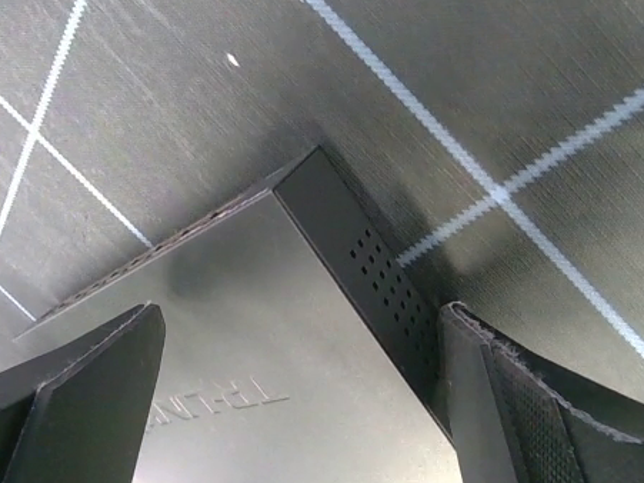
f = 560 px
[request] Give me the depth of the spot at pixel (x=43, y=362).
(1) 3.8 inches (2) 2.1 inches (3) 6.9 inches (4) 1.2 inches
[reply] (1)
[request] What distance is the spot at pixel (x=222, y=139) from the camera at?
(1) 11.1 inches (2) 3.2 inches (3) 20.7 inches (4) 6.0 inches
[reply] (4)
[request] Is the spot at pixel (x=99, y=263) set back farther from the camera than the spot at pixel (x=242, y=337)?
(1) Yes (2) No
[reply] (1)
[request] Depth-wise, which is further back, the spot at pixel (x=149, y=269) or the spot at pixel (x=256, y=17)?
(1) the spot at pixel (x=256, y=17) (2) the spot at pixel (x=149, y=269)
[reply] (2)
